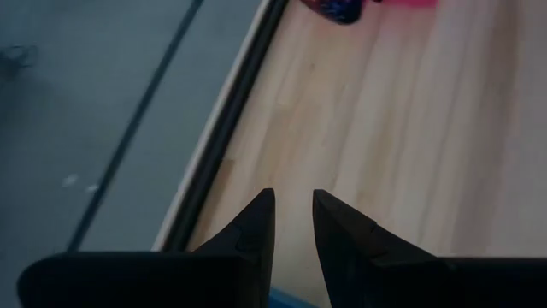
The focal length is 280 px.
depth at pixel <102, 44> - 179 cm
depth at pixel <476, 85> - 29 cm
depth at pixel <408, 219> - 26 cm
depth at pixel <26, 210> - 148 cm
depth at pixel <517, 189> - 25 cm
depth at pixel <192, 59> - 155 cm
